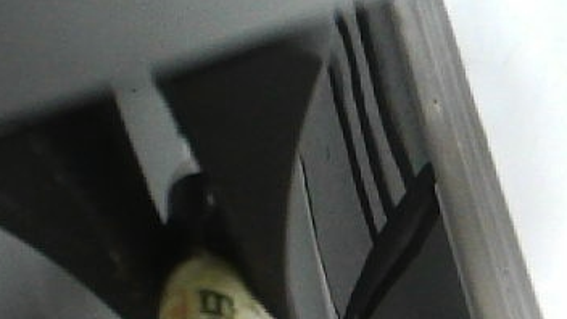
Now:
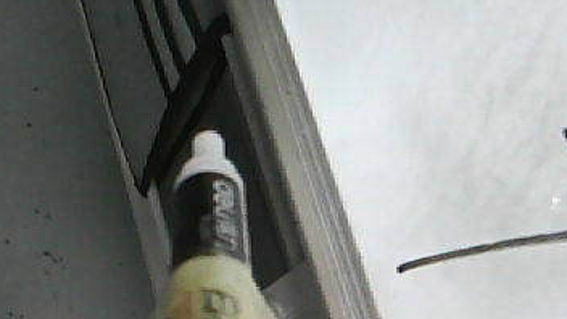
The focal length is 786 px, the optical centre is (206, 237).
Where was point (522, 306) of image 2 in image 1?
out of view
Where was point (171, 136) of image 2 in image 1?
[377, 276]
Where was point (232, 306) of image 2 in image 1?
moved
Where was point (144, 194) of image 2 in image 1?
out of view
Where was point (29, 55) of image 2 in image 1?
hidden
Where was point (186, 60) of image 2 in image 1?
[394, 202]
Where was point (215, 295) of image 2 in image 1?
moved
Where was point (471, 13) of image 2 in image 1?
out of view
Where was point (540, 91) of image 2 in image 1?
out of view
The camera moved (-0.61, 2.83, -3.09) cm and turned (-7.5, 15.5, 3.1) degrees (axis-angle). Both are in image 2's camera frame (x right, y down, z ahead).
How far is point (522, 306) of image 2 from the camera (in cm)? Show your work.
In image 1: out of view, so can't triangulate
Estimated depth ≈ 25.4 cm
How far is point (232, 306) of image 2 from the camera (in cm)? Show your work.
In image 1: it moved, so can't triangulate
Estimated depth ≈ 12.5 cm
